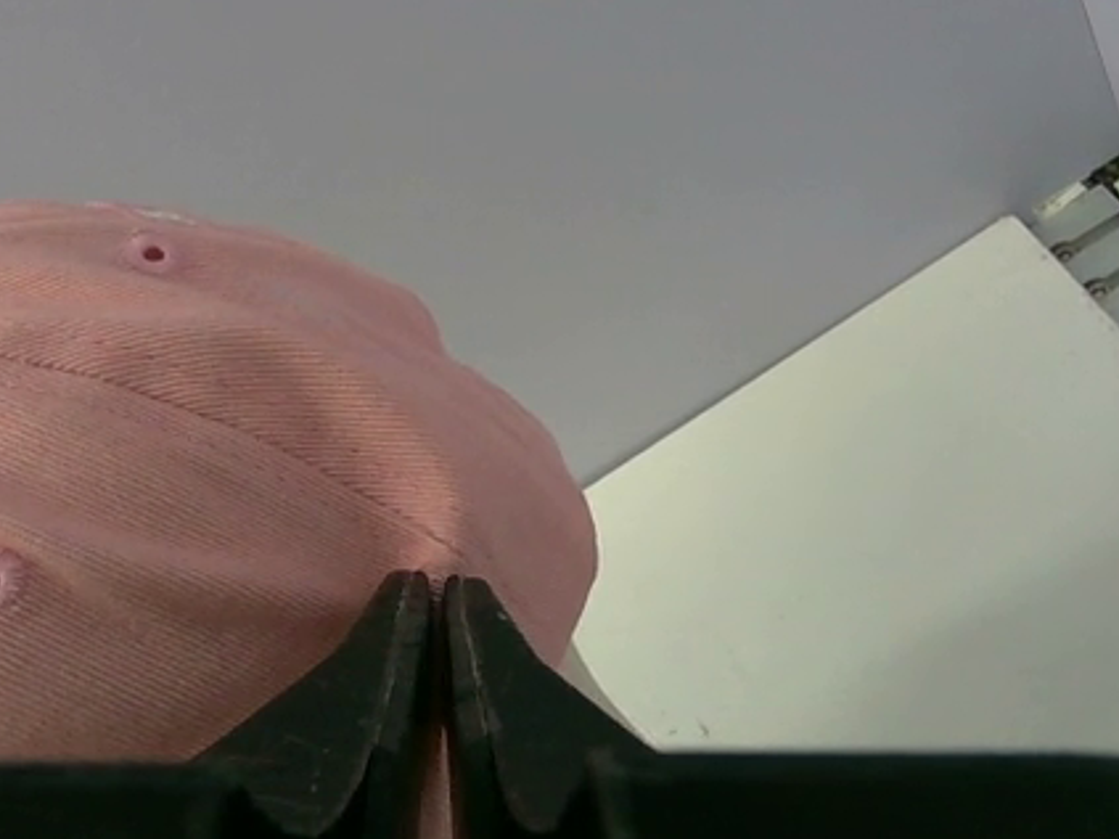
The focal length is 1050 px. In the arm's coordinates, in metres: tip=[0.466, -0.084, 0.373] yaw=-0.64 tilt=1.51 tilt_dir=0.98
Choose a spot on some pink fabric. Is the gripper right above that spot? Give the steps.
Pink fabric: at (54, 480)
Spot straight below the gripper: (418, 580)
Offset right in the picture ≈ -0.019 m
Offset up in the picture ≈ 0.001 m
Picture right, in the arm's axes = (cos(yaw), sin(yaw)) = (cos(-0.64), sin(-0.64)) = (0.802, -0.597)
Picture up, in the arm's axes = (-sin(yaw), cos(yaw)) = (0.597, 0.802)
Move = offset right * picture right + offset up * picture up = -0.019 * (0.802, -0.597) + 0.001 * (0.597, 0.802) = (-0.015, 0.012) m
New position = tip + move = (0.466, -0.084) + (-0.015, 0.012) = (0.451, -0.072) m
Length of the move = sqrt((-0.015)^2 + 0.012^2) = 0.019 m
Lined up (within 0.02 m)? 0.019 < 0.02, so yes
